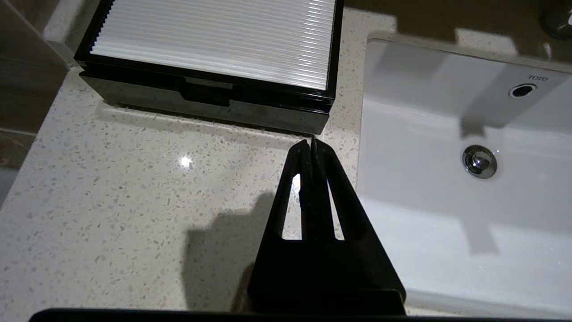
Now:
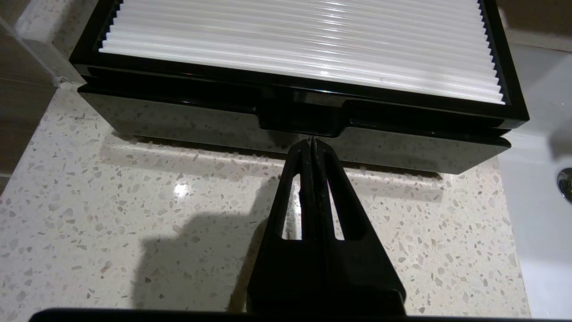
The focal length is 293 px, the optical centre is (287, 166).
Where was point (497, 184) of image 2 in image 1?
[354, 144]
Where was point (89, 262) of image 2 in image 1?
[87, 175]
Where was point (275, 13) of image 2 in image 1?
[195, 30]
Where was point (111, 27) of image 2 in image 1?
[97, 38]
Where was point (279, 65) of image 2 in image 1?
[191, 63]
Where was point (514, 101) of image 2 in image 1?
[330, 88]
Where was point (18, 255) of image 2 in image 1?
[48, 169]
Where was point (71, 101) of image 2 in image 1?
[77, 79]
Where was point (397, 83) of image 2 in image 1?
[261, 75]
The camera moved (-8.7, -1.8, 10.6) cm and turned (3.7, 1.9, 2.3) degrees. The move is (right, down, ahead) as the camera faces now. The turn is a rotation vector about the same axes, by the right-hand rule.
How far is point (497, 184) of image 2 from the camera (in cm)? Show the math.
Match in image 1: (354, 144)
Lens distortion: small
Without the rotation = (354, 144) rotated by (-3.7, -1.9, -2.3) degrees = (343, 161)
Shift in x = 343 − 497 = -154 px
Pixels from centre = 343 − 287 = 56 px
Depth = (focal length × move right − pixels from centre × move ahead) ÷ shift = (293 × (-8.7) − 56 × 10.6) ÷ (-154) = (-2549.1 − 593.6) ÷ (-154) = -3142.7 ÷ (-154) = 20.4 cm
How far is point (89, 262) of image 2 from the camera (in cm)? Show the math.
Match in image 1: (87, 175)
Lens distortion: small
Without the rotation = (87, 175) rotated by (-3.7, -1.9, -2.3) degrees = (72, 203)
Shift in y = 203 − 262 = -59 px
Pixels from centre = 203 − 166 = 37 px
Depth = (focal length × move down − pixels from centre × move ahead) ÷ shift = (293 × (-1.8) − 37 × 10.6) ÷ (-59) = (-527.4 − 392.2) ÷ (-59) = -919.6 ÷ (-59) = 15.6 cm
